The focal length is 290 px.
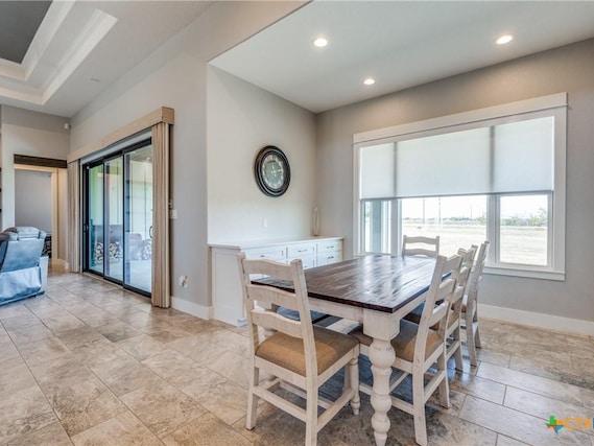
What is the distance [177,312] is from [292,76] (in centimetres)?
320

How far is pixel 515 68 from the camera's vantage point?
10.3 ft

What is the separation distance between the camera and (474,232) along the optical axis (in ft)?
11.5

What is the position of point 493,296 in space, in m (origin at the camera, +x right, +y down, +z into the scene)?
(2.24, 0.83, 3.31)

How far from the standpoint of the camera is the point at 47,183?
27.7 feet

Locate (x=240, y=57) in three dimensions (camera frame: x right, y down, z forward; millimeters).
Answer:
(-605, -1775, 3157)

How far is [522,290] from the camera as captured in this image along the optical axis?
124 inches

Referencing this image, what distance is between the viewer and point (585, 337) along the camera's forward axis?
274 cm

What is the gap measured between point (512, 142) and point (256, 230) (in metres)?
3.14

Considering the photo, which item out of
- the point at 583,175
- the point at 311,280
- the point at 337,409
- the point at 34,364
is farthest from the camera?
the point at 583,175

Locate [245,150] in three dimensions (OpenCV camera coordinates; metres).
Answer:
(-0.65, -0.91, 3.72)

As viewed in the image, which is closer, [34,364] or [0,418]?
[0,418]

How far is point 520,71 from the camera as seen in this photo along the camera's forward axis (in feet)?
10.2

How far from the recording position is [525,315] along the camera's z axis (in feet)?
10.2

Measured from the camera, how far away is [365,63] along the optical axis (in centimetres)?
324

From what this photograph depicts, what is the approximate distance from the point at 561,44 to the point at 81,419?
4963mm

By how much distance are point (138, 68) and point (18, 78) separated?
115 inches

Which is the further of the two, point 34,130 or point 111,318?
point 34,130

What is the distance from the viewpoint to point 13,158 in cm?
593

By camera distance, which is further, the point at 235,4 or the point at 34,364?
the point at 235,4

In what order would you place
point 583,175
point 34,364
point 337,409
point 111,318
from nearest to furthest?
point 337,409 < point 34,364 < point 583,175 < point 111,318

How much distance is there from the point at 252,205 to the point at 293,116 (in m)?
1.61

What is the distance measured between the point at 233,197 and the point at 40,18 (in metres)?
3.53
